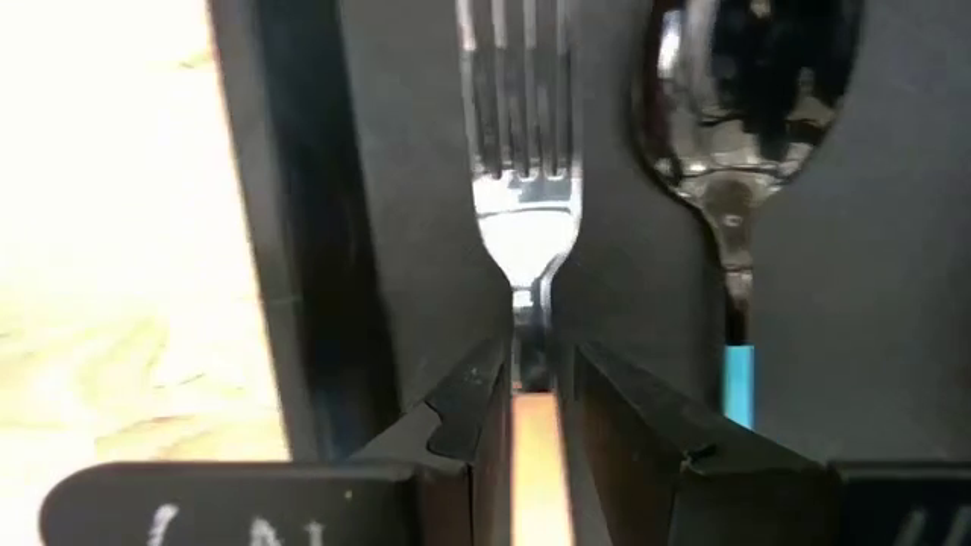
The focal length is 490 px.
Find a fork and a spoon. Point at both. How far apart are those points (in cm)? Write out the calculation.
Fork: at (522, 197), depth: about 11.3 cm
Spoon: at (742, 137), depth: about 10.3 cm
Offset in the image plane: about 4.7 cm
Depth offset = 11.3 - 10.3 = 1.0 cm
Total distance = sqrt(offset in the image plane^2 + depth offset^2) = sqrt(4.7^2 + 1.0^2) = 4.8 cm
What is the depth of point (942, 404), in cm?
11.4
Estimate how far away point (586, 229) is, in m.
0.114
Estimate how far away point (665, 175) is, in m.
0.108
